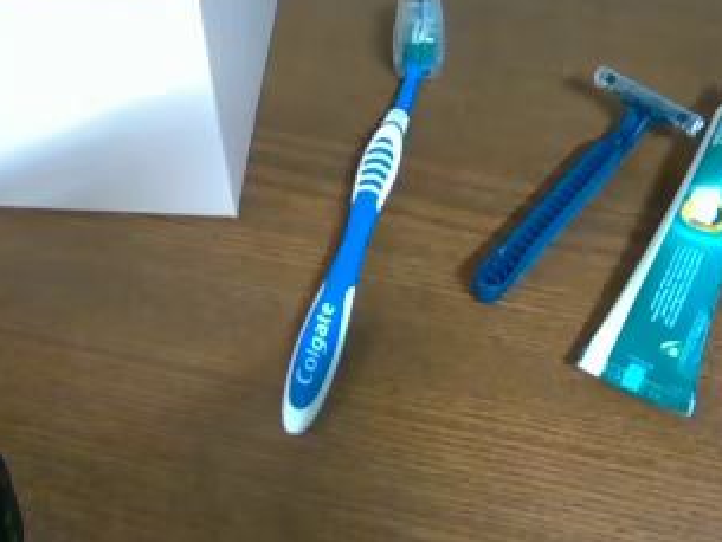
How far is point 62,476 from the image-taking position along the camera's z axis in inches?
8.56

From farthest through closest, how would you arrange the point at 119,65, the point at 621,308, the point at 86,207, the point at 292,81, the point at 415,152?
the point at 292,81 → the point at 415,152 → the point at 86,207 → the point at 621,308 → the point at 119,65

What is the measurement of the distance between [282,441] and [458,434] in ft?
0.17

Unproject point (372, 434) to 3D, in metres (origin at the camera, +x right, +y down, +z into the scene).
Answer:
(0.004, 0.047, 0.225)

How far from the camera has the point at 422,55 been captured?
0.30 metres

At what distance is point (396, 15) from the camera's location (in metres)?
0.31

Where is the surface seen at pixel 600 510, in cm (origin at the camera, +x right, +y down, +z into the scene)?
(6.6, 6.5, 21.3)

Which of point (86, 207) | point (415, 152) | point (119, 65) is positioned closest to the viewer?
point (119, 65)

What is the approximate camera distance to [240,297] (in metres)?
0.25

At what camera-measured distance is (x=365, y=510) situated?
21.3 centimetres

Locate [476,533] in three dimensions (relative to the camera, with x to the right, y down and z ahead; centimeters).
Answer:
(3.1, 7.0, 21.0)

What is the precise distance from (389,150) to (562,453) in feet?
0.39

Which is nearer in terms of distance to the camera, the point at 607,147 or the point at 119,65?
the point at 119,65

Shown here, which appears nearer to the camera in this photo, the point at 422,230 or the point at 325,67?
the point at 422,230

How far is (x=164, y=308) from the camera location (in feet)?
0.81

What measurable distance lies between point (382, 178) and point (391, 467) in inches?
3.89

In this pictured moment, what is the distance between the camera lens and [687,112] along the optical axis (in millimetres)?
279

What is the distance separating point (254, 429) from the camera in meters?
0.23

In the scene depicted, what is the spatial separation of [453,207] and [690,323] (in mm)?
88

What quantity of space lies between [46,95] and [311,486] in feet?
0.44

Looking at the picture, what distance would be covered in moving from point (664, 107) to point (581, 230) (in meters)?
0.06

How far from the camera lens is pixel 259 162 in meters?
0.28

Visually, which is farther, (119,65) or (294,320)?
(294,320)
